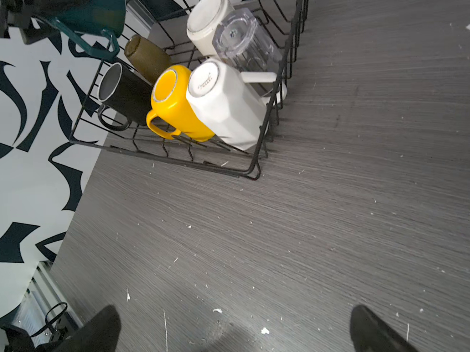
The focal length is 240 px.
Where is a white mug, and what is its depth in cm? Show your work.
Pixel: (228, 107)
Opposite edges: (187, 89), (265, 113)
Apparent size = sqrt((265 - 187)^2 + (113 - 89)^2) = 82 px
Actual size: about 10.4 cm
Distance from the camera = focal length * actual size / apparent size = 240 * 10.4 / 82 = 30.4 cm
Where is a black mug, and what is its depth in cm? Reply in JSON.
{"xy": [124, 94], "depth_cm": 44.1}
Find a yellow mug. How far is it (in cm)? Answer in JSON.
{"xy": [171, 107], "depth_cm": 33.5}
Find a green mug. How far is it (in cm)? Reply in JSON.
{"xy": [98, 18], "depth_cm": 32.2}
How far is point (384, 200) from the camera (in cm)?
27.8
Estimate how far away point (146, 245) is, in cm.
45.8
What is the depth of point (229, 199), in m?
0.389
